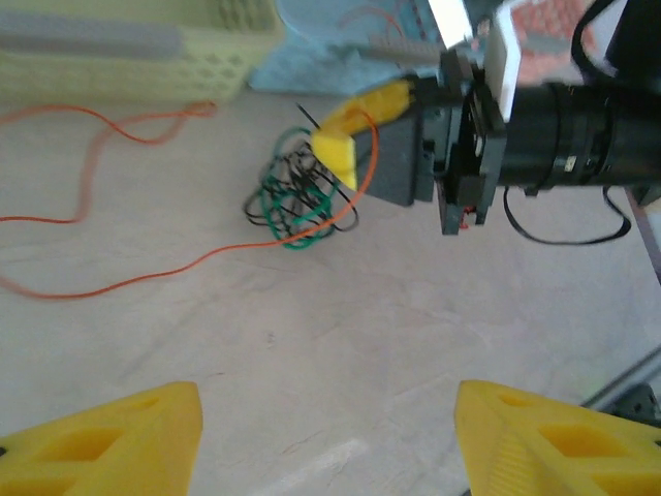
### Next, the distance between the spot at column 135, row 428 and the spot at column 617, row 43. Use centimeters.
24.0 cm

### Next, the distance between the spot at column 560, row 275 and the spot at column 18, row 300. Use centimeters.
49.6 cm

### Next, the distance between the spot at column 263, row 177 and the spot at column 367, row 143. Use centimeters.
11.2 cm

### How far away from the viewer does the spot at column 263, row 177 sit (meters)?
0.304 m

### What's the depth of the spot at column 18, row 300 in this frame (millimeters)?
214 mm

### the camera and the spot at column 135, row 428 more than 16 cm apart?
no

